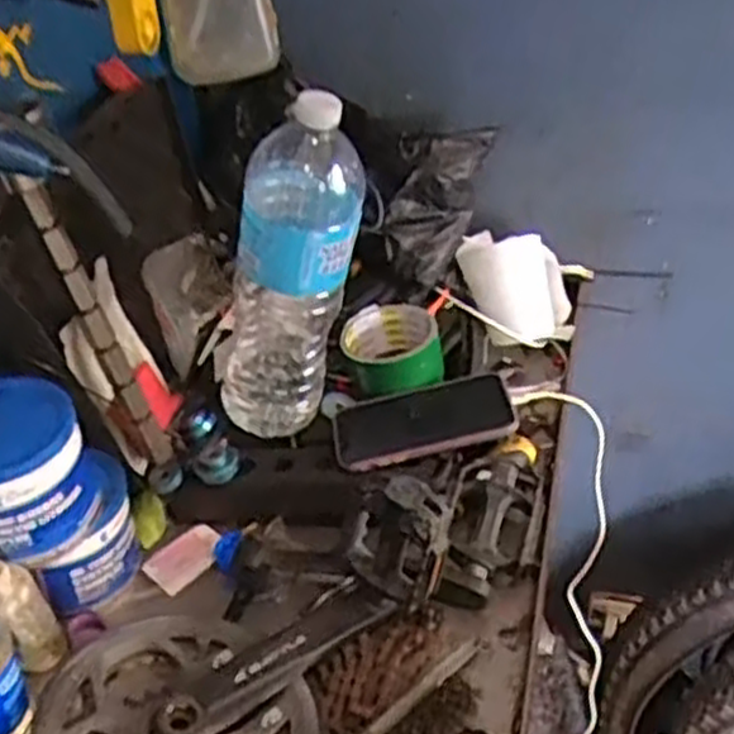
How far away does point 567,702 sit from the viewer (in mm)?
1258

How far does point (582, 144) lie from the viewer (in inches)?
37.60

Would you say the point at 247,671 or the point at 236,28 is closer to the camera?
the point at 236,28

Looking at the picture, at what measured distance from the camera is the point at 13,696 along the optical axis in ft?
2.091

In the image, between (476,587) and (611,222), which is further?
(611,222)

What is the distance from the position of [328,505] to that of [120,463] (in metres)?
0.171

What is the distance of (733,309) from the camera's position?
105.3 centimetres

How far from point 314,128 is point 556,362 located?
1.339 feet

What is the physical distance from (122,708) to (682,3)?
631 mm

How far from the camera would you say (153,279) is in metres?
0.872

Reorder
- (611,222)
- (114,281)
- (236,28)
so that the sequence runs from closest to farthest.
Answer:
1. (236,28)
2. (114,281)
3. (611,222)

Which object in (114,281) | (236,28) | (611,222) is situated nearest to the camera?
(236,28)

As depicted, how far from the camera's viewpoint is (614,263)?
106.8cm

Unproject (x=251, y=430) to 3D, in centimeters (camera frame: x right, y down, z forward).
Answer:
(-10.0, 5.5, 83.5)

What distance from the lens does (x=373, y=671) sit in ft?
2.237

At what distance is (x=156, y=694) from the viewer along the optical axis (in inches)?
26.38

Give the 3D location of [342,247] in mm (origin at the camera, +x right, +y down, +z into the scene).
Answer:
(-18, -90, 718)

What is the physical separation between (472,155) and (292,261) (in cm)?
27.1

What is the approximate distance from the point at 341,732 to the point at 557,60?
1.935 ft

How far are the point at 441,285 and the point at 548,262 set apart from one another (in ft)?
0.421

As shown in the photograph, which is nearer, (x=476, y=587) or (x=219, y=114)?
(x=476, y=587)

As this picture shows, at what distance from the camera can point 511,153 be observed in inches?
40.04

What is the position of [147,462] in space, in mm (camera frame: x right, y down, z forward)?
(-182, 79, 800)
